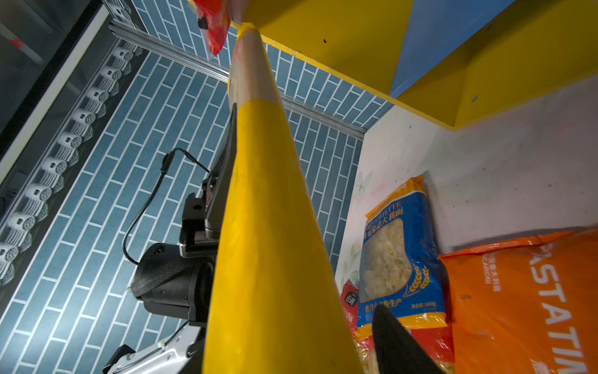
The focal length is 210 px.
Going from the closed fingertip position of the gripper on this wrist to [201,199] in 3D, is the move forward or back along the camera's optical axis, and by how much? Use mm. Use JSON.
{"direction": "forward", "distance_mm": 79}

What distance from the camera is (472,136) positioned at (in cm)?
34.3

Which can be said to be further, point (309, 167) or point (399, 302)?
point (309, 167)

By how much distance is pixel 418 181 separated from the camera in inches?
16.23

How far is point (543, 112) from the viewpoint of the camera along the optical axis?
0.259 metres

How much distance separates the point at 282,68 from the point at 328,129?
0.273 m

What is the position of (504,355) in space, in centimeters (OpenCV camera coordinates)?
(18.1, 13.5, 19.0)

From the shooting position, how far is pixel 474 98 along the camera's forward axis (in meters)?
0.350

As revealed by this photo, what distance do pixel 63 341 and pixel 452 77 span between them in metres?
1.059

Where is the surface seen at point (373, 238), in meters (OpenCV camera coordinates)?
(0.142, 0.083, 0.436)

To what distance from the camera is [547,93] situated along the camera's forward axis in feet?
0.853

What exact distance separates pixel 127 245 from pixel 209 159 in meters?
0.331

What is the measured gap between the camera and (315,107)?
0.817m

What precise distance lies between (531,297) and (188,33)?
3.018 ft

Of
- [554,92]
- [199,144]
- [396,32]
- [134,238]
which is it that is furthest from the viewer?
[199,144]

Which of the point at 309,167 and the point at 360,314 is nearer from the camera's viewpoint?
the point at 360,314

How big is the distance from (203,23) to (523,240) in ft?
1.379

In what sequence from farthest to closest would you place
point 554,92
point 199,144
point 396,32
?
point 199,144
point 396,32
point 554,92

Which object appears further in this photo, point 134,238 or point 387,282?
point 134,238

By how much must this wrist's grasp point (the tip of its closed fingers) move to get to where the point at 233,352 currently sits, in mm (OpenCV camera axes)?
(-16, -15, -43)

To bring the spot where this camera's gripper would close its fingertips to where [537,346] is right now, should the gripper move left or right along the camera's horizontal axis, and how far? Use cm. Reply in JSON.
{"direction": "right", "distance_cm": 19.0}

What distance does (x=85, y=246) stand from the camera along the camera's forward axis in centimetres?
58.9

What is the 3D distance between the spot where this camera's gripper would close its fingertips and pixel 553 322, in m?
0.216

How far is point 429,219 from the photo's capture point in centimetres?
35.8

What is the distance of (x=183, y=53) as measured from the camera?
73.1 centimetres

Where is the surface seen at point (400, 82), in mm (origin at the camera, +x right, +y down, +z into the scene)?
(150, -164, 330)

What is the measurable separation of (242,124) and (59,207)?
819mm
